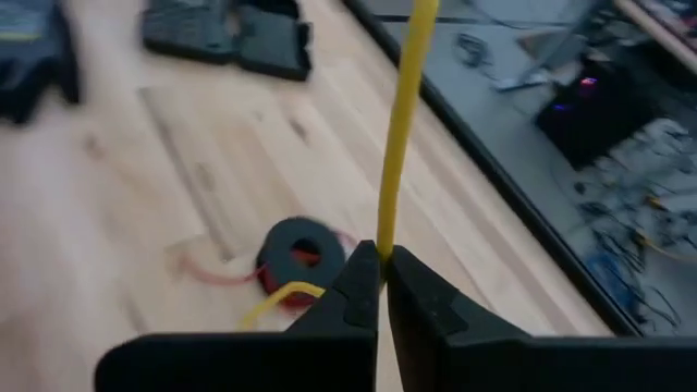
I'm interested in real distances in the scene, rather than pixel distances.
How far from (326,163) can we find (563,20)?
431.9 centimetres

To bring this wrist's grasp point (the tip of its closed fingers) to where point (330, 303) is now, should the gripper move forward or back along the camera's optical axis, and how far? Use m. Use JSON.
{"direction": "back", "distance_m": 0.042}

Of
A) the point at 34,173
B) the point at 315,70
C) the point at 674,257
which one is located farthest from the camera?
the point at 674,257

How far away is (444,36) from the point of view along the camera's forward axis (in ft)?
8.41

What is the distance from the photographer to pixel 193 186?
30.5cm

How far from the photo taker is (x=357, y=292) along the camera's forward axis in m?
0.07

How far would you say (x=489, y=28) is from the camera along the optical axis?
3.03 metres

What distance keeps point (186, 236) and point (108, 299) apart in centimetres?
6.7

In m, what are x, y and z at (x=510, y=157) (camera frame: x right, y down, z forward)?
(0.920, -0.237, 2.021)

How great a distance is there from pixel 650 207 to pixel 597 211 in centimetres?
64.5

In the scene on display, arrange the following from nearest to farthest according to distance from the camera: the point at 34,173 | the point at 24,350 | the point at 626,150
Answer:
1. the point at 24,350
2. the point at 34,173
3. the point at 626,150

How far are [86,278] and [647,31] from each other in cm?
246.7

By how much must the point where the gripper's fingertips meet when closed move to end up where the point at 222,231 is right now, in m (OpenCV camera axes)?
(-0.117, 0.009, 0.185)

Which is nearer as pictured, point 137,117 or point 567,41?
point 137,117

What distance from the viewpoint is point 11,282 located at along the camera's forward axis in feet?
0.73

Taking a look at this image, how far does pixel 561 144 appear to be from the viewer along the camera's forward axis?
7.647 ft

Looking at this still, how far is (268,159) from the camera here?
0.35m

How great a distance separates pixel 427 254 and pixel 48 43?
1.319ft

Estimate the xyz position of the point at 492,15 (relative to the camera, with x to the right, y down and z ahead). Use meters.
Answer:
(1.317, -1.687, 3.232)

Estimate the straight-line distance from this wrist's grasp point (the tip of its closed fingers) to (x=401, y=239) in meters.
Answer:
0.26

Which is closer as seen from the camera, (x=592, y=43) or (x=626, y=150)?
(x=592, y=43)

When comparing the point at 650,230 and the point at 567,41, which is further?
the point at 567,41

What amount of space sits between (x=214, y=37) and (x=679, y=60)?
2.48m

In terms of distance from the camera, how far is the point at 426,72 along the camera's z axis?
7.120ft

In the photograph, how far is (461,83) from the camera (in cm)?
228.1

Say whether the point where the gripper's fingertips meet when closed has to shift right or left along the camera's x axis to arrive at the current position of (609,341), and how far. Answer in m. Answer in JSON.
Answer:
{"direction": "right", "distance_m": 0.016}

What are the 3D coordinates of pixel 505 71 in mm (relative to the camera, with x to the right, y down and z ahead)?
(1183, -966, 2663)
